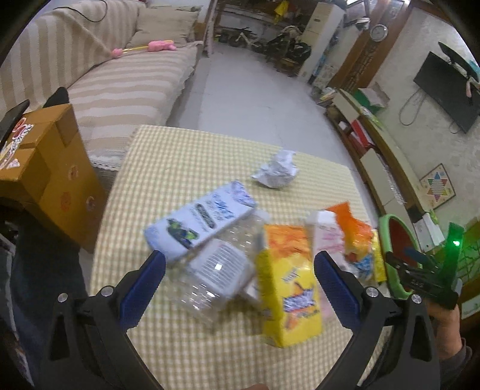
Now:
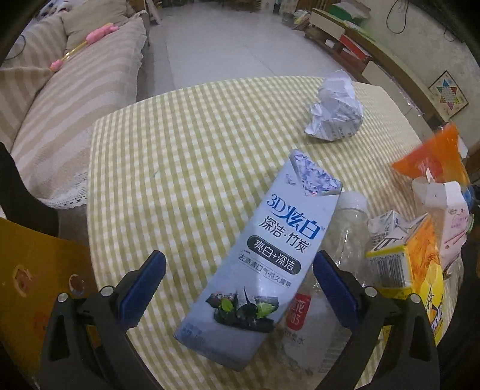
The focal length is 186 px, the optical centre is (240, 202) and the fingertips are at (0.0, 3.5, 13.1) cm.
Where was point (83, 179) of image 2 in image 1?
[114, 155]
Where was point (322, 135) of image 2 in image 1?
[263, 181]
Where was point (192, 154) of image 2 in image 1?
[188, 168]
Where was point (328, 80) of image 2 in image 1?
[282, 150]
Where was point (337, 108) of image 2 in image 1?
[276, 167]
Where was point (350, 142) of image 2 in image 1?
[286, 192]
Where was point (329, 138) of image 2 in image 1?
[268, 185]
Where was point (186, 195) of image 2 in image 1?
[178, 186]
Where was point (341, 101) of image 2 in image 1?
[280, 163]
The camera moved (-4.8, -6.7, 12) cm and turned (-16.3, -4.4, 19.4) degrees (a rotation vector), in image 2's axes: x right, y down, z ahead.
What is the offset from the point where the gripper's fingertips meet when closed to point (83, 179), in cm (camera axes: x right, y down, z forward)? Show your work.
Match in image 1: (114, 155)
Lens distortion: too large to triangulate
Depth by eye ≈ 20.2 cm
Right of the camera ≈ -23.6 cm
Down from the camera ≈ -3.4 cm
From the fingertips = (right, down, depth) − fingertips = (-23.6, -3.4, 20.2) − (0.0, 3.5, 13.1) = (-23.6, -6.9, 7.1) cm
Between the fingers? no
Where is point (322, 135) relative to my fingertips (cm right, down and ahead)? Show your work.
Match in image 1: (263, 181)
Lens distortion: too large to triangulate
Depth by eye ≈ 16.1 cm
Right of the camera ≈ 8.1 cm
Down from the camera ≈ -6.6 cm
From the fingertips = (right, down, depth) − fingertips = (8.1, -6.6, 16.1) − (0.0, 3.5, 13.1) = (8.1, -10.1, 3.0) cm
Between the fingers? no
